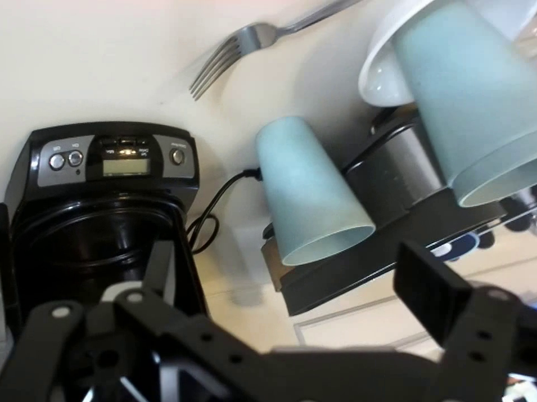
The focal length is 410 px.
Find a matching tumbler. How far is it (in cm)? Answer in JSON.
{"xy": [312, 191], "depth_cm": 36.1}
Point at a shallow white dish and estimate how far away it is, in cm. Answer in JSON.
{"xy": [379, 84], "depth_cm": 34.8}
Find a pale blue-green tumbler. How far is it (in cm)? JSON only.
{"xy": [475, 95], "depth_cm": 27.4}
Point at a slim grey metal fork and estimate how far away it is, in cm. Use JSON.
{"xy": [258, 38], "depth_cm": 28.9}
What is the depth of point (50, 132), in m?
0.305
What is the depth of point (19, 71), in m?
0.257
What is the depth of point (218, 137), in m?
0.394
